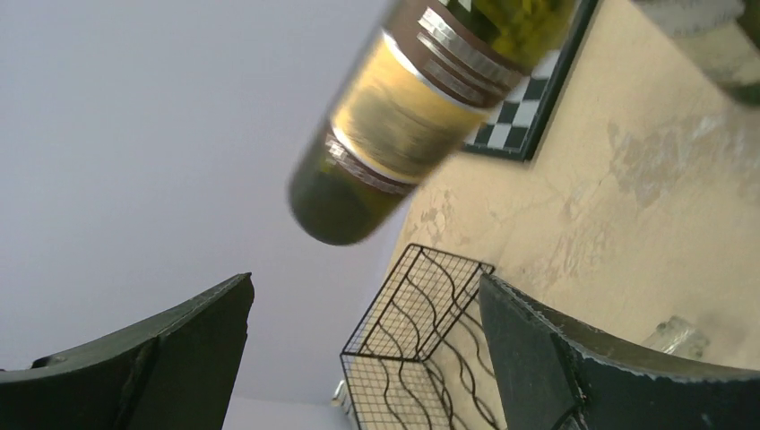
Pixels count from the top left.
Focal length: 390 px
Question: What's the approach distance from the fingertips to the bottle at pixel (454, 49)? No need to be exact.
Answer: About 75 mm.

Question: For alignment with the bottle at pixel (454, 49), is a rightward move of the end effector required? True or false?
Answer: True.

